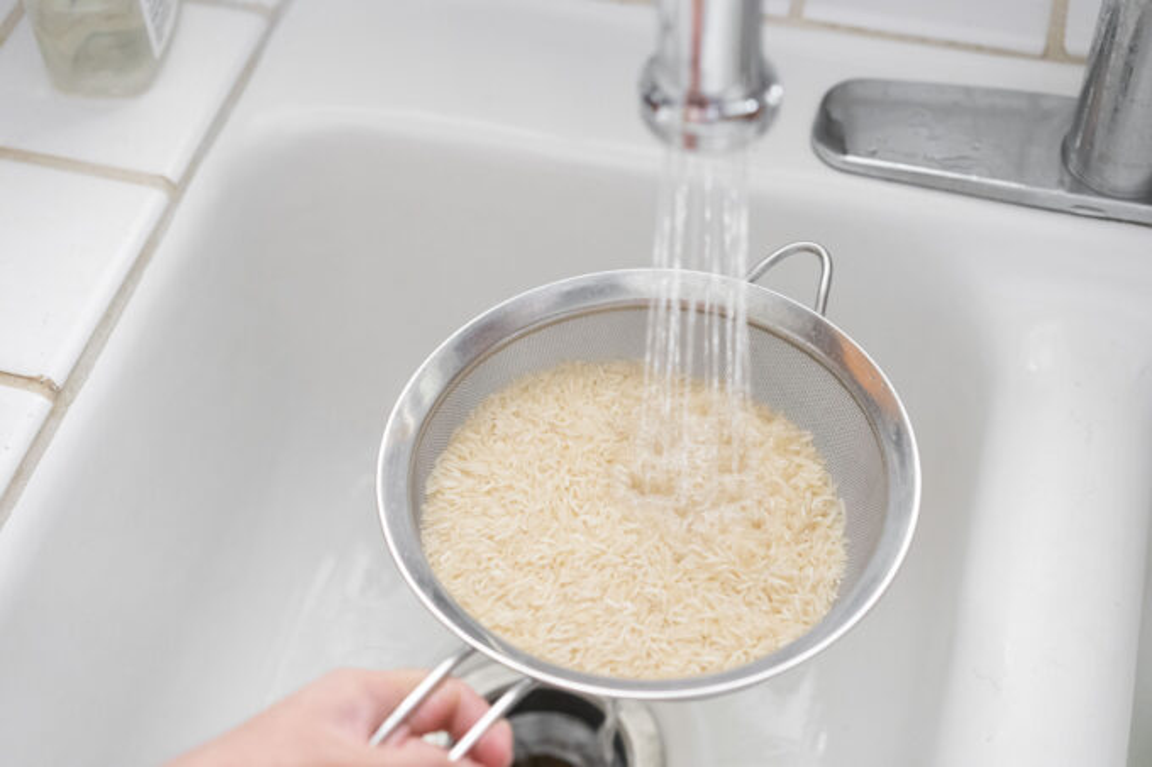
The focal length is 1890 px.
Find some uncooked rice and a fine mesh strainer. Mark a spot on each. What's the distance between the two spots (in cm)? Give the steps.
Uncooked rice: at (632, 529), depth ≈ 70.0 cm
Fine mesh strainer: at (607, 334), depth ≈ 74.9 cm
Offset in the image plane ≈ 7.4 cm
Depth offset = 74.9 - 70.0 = 4.9 cm
Total distance = √(offset in the image plane² + depth offset²) = √(7.4² + 4.9²) = 8.9 cm
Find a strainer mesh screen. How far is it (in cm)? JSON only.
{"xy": [769, 385], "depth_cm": 74.3}
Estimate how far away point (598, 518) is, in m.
0.704
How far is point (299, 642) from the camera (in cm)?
78.4
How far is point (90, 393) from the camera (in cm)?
70.1
